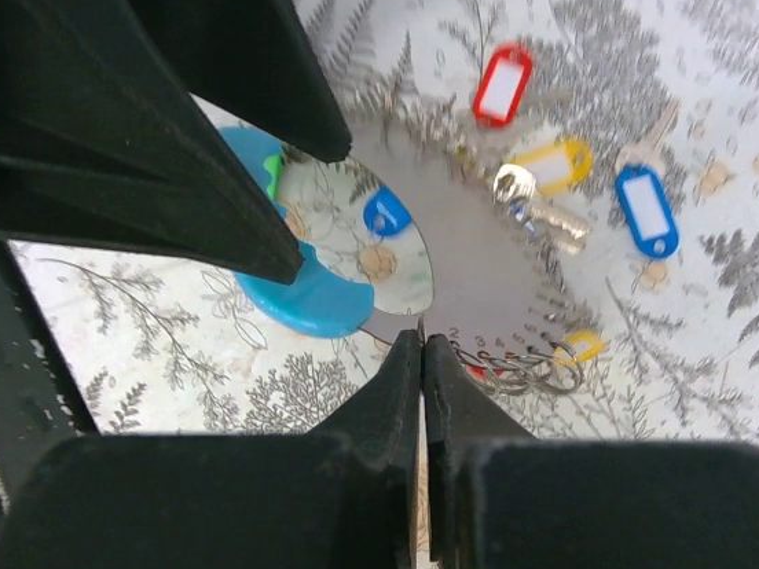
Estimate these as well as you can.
The blue tag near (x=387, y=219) doesn't move. Which way, right or left, does the yellow-tagged key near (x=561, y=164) need to travel in the image to reach it?
=> left
Is the blue tag more than 2 inches in width?
=> no
Imagine someone sliding the blue tag over to the white label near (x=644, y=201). Right or left, in the image?
=> right
